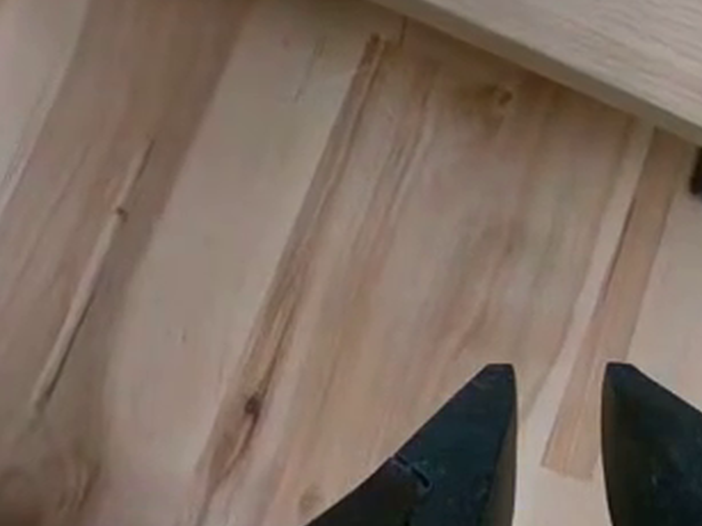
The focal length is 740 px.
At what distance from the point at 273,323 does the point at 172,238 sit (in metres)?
0.034

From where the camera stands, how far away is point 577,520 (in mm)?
203

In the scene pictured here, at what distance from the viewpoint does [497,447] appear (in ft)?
0.247

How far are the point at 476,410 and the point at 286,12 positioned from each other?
155 mm

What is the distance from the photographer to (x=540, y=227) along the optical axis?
0.682ft

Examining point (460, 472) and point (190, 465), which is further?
point (190, 465)

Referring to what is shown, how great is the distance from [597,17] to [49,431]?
0.557 ft

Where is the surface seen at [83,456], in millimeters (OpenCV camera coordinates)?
(-66, 49, 204)

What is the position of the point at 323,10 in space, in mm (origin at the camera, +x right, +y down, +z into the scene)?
(-7, -70, 211)

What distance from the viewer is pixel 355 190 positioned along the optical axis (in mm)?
208

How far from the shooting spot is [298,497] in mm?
203

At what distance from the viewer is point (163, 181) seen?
0.208 meters

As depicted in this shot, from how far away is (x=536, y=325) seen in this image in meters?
0.206

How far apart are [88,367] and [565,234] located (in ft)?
0.434

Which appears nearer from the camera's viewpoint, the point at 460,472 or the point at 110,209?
the point at 460,472

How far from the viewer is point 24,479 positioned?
0.203 m

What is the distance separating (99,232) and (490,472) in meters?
0.160

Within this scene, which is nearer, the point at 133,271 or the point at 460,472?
the point at 460,472

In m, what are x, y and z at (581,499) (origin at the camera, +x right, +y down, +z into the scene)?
(0.066, 0.068, 0.203)

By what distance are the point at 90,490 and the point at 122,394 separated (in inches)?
0.99

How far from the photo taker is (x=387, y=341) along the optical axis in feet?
0.675
